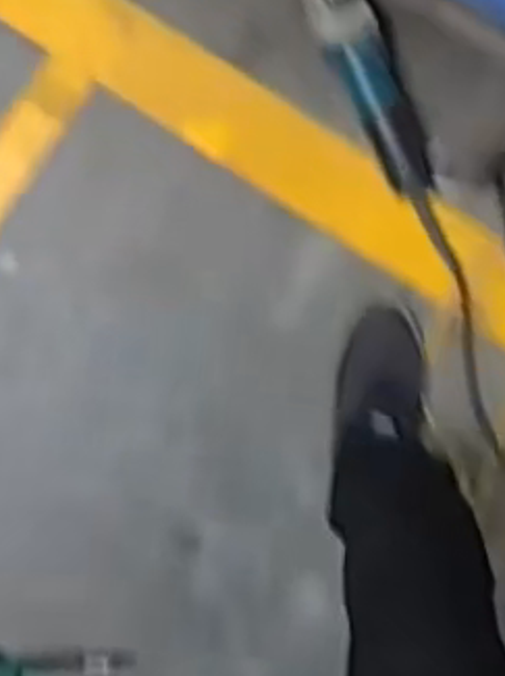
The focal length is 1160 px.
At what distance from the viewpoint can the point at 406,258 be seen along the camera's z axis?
4.378ft

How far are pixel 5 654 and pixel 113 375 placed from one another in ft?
1.104

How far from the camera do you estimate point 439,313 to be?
4.372 ft

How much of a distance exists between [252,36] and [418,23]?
0.196 metres

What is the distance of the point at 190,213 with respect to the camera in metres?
1.307

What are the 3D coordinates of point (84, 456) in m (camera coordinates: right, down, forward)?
(-0.193, 0.135, 1.344)

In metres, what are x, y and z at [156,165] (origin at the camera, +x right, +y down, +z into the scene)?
(-0.108, -0.195, 1.299)

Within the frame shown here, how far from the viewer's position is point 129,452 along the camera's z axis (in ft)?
4.391

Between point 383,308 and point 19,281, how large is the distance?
42.2 centimetres

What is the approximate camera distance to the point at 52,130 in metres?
1.346

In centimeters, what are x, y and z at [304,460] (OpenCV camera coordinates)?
(5.9, 13.8, 132.9)

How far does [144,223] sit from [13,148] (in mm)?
186

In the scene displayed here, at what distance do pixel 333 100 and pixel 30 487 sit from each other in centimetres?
56.4

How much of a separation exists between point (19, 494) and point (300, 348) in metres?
0.362

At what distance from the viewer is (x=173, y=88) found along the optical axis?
137.5 cm

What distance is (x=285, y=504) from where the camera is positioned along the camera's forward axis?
1.335 m

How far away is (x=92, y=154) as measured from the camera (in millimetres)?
1315

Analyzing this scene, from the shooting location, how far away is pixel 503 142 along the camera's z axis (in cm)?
131.4
